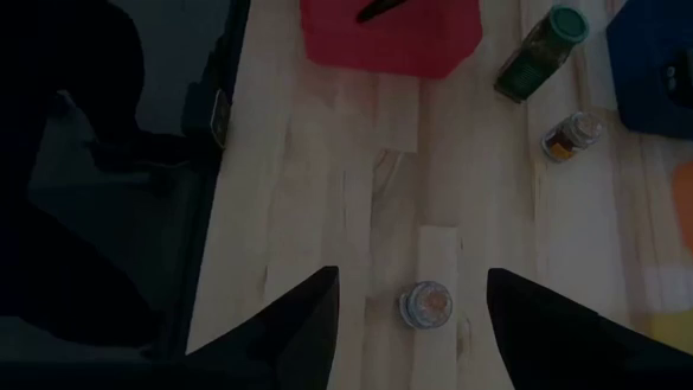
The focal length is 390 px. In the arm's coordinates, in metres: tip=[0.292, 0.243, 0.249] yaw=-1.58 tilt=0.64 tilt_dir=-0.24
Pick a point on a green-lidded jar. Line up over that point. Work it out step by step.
Green-lidded jar: at (559, 31)
Going straight down, the gripper lands at: (345, 307)
Error right in the image: about 0.190 m
Error up in the image: about 0.254 m
Image right, in the arm's axes = (cos(yaw), sin(yaw)) = (cos(-1.58), sin(-1.58)) = (-0.009, -1.000)
Image up, in the arm's axes = (-sin(yaw), cos(yaw)) = (1.000, -0.009)
Move = error right * image right + error up * image up = 0.190 * (-0.009, -1.000) + 0.254 * (1.000, -0.009) = (0.252, -0.192) m
New position = tip + move = (0.292, 0.243) + (0.252, -0.192) = (0.544, 0.051) m
Length of the move = sqrt(0.252^2 + (-0.192)^2) = 0.317 m
Lined up to begin with (within 0.02 m)? 0.317 >= 0.02, so no
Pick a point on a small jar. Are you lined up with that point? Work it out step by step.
Small jar: at (577, 132)
Going straight down, the gripper lands at: (345, 307)
Error right in the image: about 0.238 m
Error up in the image: about 0.180 m
Image right, in the arm's axes = (cos(yaw), sin(yaw)) = (cos(-1.58), sin(-1.58)) = (-0.009, -1.000)
Image up, in the arm's axes = (-sin(yaw), cos(yaw)) = (1.000, -0.009)
Move = error right * image right + error up * image up = 0.238 * (-0.009, -1.000) + 0.180 * (1.000, -0.009) = (0.178, -0.240) m
New position = tip + move = (0.292, 0.243) + (0.178, -0.240) = (0.470, 0.003) m
Length of the move = sqrt(0.178^2 + (-0.240)^2) = 0.299 m
Lined up (within 0.02 m)? 0.299 >= 0.02, so no
